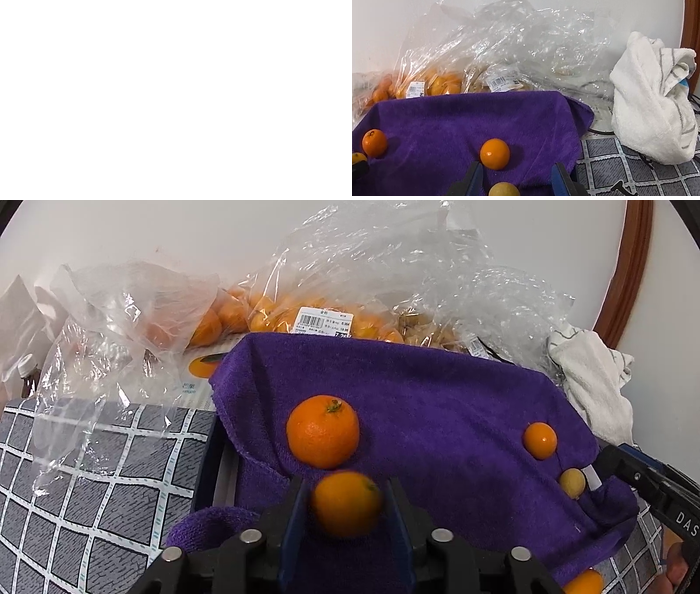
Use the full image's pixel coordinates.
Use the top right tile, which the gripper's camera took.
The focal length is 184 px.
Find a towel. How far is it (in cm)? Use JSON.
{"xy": [441, 123], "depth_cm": 26.2}
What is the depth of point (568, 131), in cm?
18.7
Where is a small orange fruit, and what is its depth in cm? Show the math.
Pixel: (495, 154)
Edge pixels: (494, 138), (494, 170)
Span in the image = 170 - 138 = 32 px
True span ≈ 3.3 cm
Depth = focal length × true span / span in the image = 184 × 3.3 / 32 = 19.0 cm
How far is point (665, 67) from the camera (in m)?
0.17
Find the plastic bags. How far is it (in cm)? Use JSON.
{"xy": [483, 57], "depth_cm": 32.4}
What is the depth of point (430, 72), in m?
0.34
